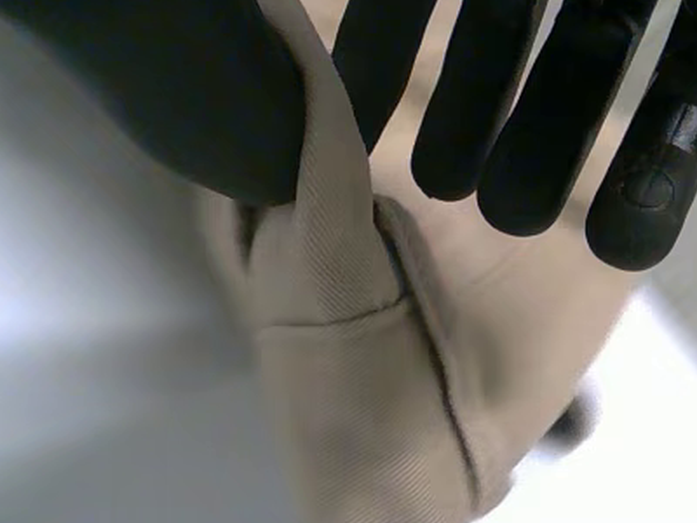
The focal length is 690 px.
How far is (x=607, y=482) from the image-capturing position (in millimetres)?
315

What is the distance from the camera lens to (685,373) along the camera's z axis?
508 millimetres

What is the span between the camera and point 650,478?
13.58 inches

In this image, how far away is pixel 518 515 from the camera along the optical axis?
26.1 cm

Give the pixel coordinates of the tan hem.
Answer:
[333, 248]

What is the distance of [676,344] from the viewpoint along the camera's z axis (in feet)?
1.789
